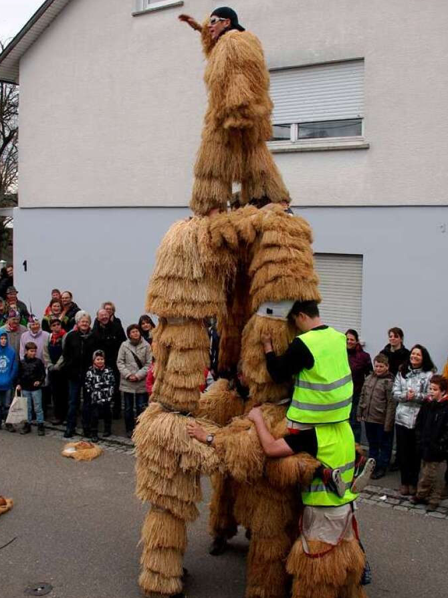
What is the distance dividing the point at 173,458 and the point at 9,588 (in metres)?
1.63

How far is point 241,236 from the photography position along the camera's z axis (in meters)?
4.81

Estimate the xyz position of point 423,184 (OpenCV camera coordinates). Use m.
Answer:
(2.75, -1.58, 9.96)

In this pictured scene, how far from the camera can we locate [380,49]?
33.4 ft

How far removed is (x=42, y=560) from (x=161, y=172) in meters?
8.49

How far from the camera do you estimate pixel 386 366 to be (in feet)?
26.1

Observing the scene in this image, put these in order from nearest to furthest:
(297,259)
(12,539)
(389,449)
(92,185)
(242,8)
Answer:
1. (297,259)
2. (12,539)
3. (389,449)
4. (242,8)
5. (92,185)

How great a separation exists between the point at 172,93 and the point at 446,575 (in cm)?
960

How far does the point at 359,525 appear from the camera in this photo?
21.1 ft

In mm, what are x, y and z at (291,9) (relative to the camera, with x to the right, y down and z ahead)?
(1028, -4437, 11091)

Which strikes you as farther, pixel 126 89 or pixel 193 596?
pixel 126 89

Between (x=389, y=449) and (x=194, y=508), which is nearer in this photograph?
(x=194, y=508)

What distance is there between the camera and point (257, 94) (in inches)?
194

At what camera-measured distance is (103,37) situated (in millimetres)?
13734

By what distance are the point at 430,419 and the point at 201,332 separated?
10.2 ft

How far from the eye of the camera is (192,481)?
4.91 metres

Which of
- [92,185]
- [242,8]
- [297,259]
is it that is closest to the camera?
[297,259]

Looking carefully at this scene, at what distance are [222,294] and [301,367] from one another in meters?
0.80

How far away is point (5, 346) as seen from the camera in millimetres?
10114

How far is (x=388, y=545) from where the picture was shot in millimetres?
6036

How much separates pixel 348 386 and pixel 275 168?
1.72 metres

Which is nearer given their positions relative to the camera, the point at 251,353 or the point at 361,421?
the point at 251,353

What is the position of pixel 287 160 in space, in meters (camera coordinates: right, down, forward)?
(1.00, -2.16, 11.30)
